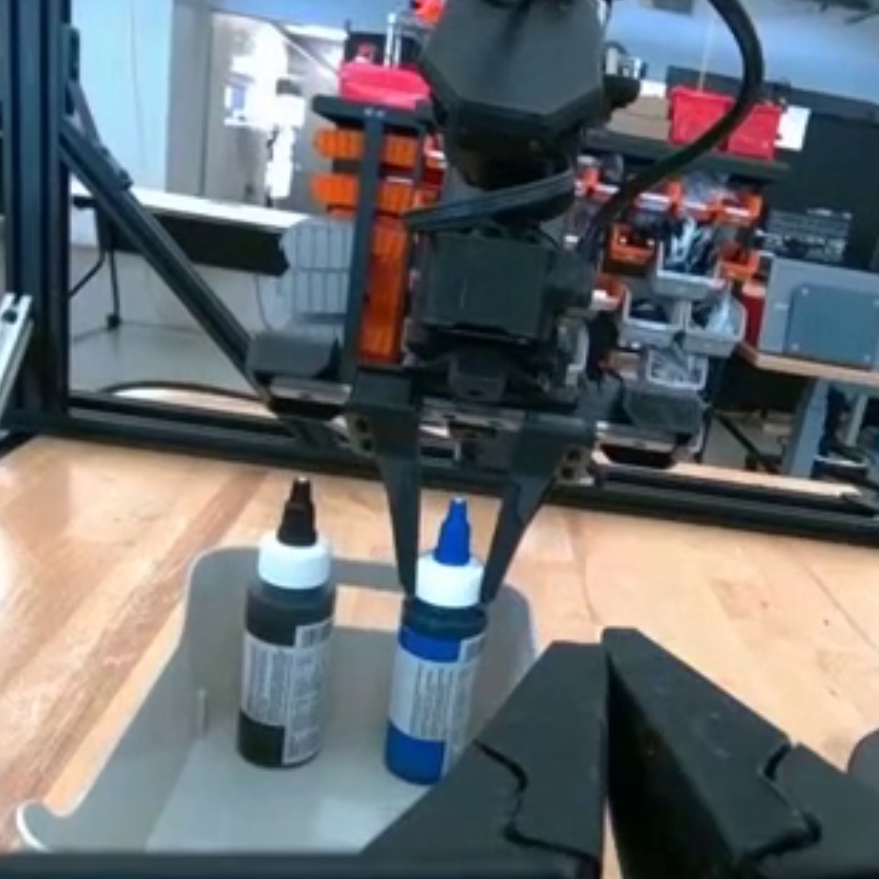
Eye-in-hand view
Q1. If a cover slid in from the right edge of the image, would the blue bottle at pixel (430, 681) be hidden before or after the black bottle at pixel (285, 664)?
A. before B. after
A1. A.

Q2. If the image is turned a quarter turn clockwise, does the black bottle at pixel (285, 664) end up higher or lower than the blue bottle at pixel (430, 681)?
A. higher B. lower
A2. A.

